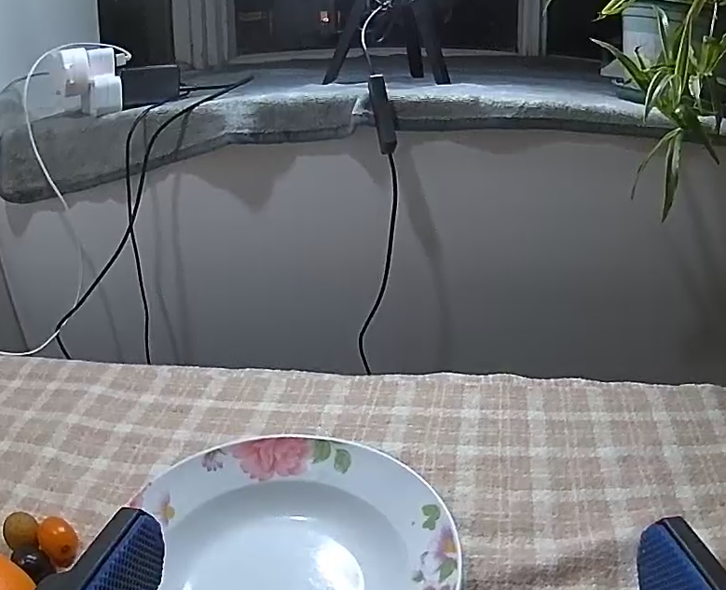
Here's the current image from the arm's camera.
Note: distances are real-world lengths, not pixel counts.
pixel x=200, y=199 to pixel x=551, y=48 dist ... 913 mm
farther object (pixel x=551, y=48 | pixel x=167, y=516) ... Pixel x=551, y=48
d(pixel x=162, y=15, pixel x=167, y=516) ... 1175 mm
